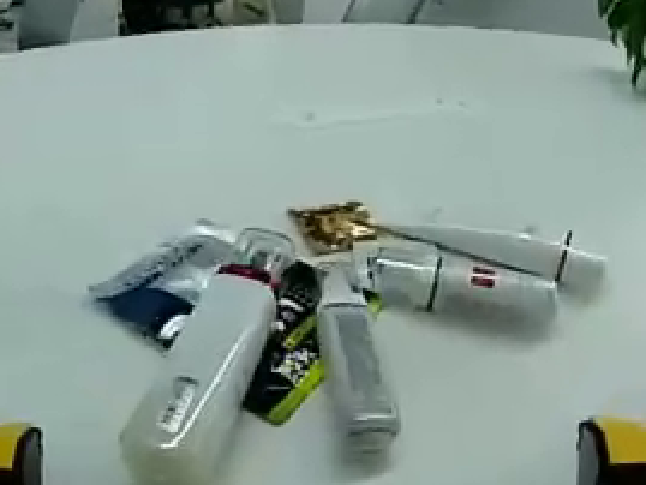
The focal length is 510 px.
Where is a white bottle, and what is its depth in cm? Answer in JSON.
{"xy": [174, 440], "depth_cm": 19.0}
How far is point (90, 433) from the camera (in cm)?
22.6
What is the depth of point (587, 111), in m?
0.739
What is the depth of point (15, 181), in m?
0.449
